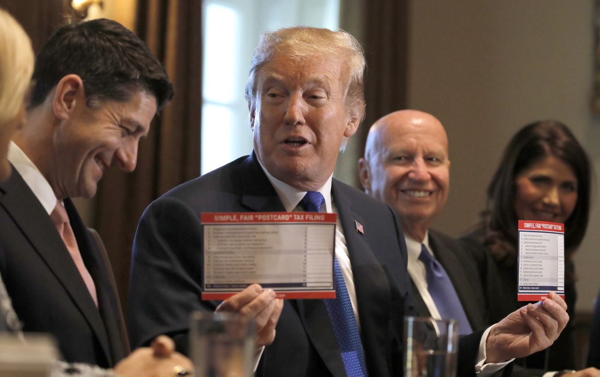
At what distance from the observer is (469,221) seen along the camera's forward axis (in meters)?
6.11

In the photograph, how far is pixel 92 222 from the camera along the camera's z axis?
13.9 ft

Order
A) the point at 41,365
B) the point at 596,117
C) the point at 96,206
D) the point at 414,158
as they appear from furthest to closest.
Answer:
the point at 596,117 > the point at 96,206 > the point at 414,158 > the point at 41,365

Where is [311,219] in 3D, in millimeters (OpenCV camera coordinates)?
(28, 79, 1796)

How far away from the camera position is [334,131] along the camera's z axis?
8.24 ft

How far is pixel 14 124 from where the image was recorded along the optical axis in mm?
1353

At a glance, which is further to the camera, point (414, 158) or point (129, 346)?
point (414, 158)

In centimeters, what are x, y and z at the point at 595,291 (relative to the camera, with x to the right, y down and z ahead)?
(251, 88, 600)

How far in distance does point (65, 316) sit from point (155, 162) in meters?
2.66

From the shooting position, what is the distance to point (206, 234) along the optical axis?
1.74 m

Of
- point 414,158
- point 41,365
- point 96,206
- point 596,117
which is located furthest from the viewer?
point 596,117

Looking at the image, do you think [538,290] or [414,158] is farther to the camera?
[414,158]

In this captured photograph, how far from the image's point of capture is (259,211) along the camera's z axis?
2.34 meters

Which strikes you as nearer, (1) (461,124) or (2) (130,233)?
(2) (130,233)

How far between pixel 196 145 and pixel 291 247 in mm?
2874

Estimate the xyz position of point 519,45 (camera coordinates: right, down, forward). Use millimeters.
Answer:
(1911, -1248, 6152)

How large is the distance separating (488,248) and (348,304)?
1674 mm

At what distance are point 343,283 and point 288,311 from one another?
9.6 inches

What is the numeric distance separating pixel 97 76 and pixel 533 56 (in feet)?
16.1

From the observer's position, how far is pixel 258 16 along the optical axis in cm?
532

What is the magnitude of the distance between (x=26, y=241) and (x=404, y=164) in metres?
2.06

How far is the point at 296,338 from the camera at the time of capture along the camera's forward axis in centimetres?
216

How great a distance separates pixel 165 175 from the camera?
4379 mm
